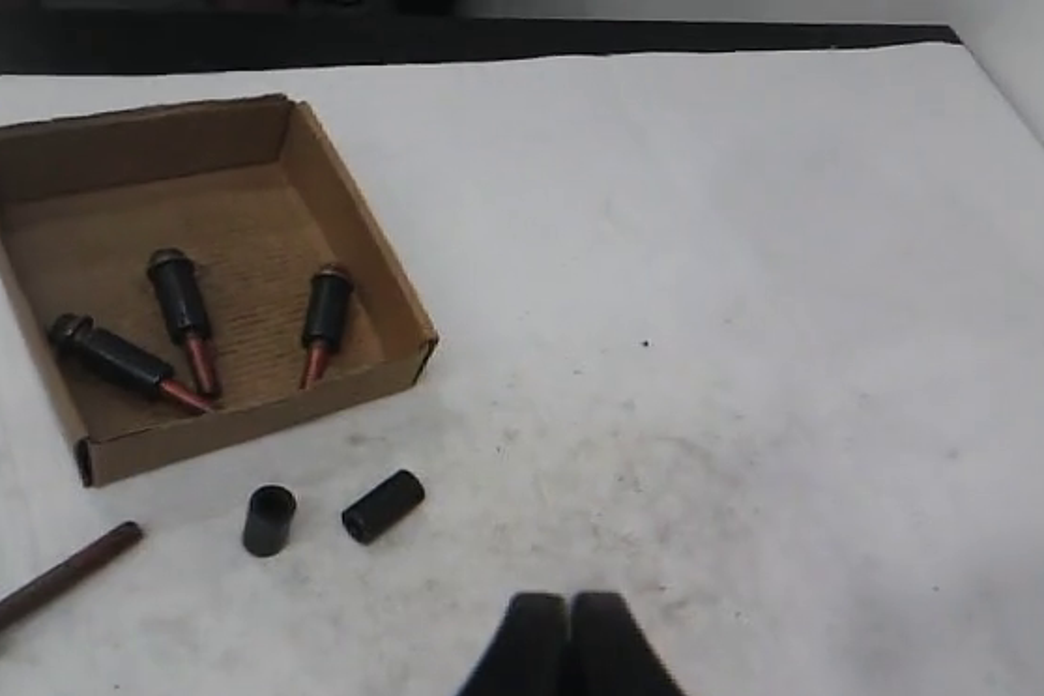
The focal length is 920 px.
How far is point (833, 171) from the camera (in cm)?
66.0
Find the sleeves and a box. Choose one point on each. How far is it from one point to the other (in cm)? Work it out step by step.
Sleeves: at (382, 507), depth ≈ 39.6 cm
Box: at (257, 421), depth ≈ 39.3 cm
Offset in the image plane ≈ 6.4 cm
Depth offset = 39.6 − 39.3 = 0.3 cm
Total distance = √(offset in the image plane² + depth offset²) = √(6.4² + 0.3²) = 6.4 cm
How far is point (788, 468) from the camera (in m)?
0.506
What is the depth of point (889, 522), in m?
0.512
